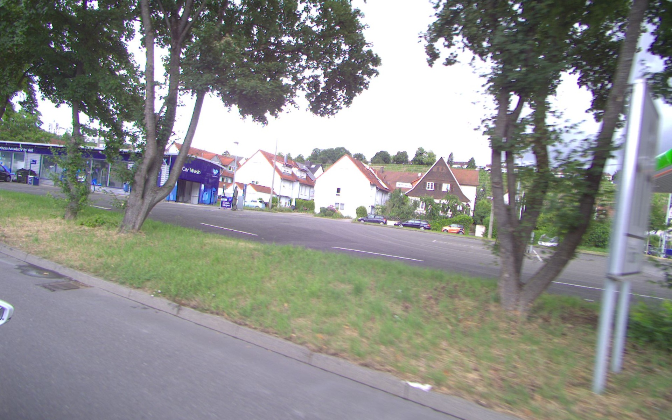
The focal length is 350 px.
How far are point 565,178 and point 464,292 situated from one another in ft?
7.06

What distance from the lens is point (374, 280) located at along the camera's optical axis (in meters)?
5.95

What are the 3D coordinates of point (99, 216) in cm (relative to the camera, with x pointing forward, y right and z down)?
(940, -647, -7)

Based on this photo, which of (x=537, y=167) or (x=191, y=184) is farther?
(x=191, y=184)

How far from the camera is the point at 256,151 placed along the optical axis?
205 feet

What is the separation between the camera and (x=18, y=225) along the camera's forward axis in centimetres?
862

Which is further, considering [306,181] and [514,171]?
[306,181]

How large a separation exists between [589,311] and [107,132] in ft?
38.9

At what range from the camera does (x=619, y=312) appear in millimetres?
3453

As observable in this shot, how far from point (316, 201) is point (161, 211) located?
4161 centimetres

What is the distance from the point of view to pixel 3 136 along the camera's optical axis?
4599cm

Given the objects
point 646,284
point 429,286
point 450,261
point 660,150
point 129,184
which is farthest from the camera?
point 450,261

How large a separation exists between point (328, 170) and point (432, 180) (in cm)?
1676

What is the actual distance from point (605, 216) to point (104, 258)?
7.57m

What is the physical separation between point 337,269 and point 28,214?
954 centimetres

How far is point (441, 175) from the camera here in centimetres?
5164

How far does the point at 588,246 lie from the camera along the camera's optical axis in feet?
14.6

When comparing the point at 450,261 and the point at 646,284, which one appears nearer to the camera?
the point at 646,284

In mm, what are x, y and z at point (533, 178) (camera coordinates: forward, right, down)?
(4933, 2800, -566)

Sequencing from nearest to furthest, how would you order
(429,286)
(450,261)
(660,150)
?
(660,150)
(429,286)
(450,261)

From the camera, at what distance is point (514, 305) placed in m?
4.69

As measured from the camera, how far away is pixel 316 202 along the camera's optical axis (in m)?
58.3

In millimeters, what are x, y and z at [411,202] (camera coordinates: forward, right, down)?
(50432, 10752, -2398)
